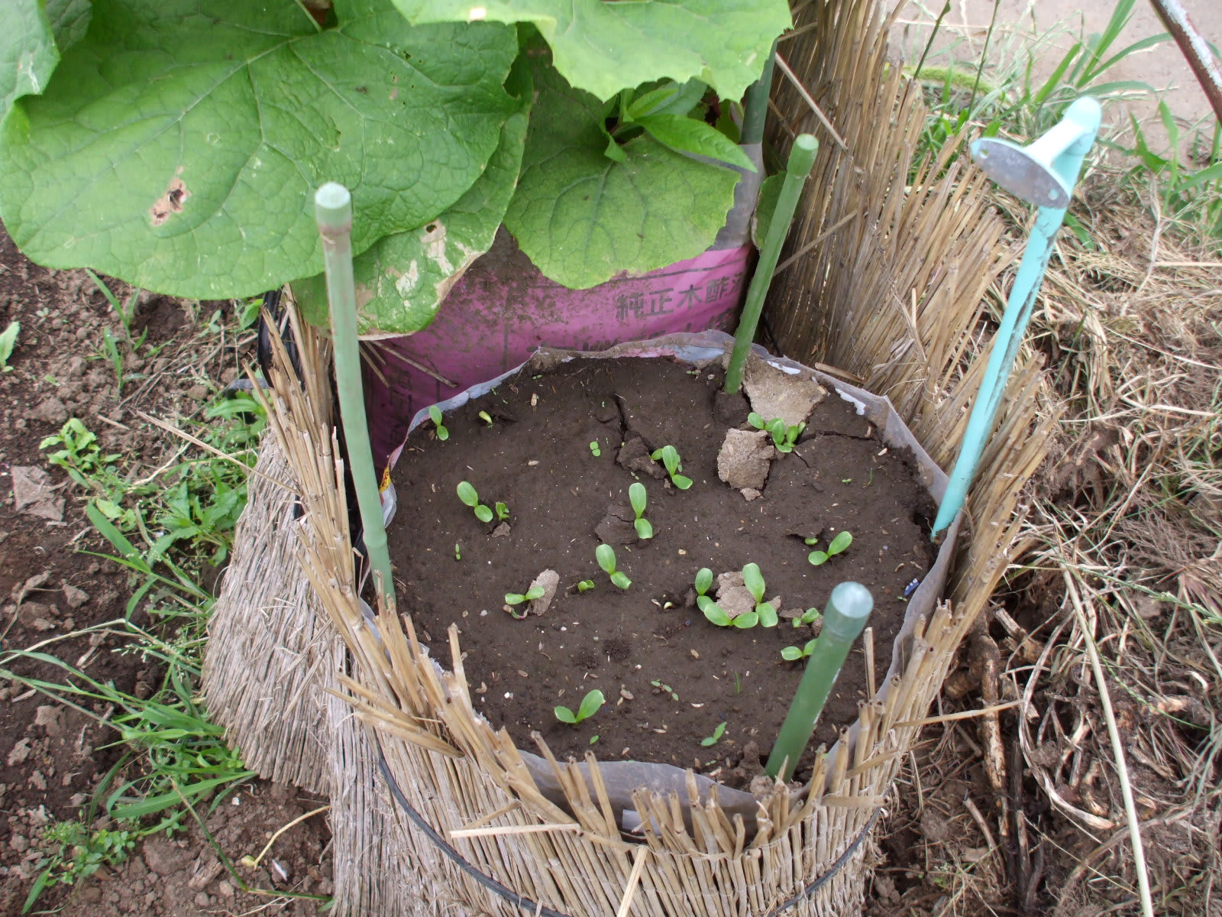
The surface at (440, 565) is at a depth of 1.039m.
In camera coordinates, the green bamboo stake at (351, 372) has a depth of 0.818m.
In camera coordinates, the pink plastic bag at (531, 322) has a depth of 1.174m.
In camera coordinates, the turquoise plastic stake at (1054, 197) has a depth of 0.809m.
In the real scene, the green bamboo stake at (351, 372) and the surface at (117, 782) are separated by 0.600m, point to point.
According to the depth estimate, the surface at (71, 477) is 1.411m from the camera.
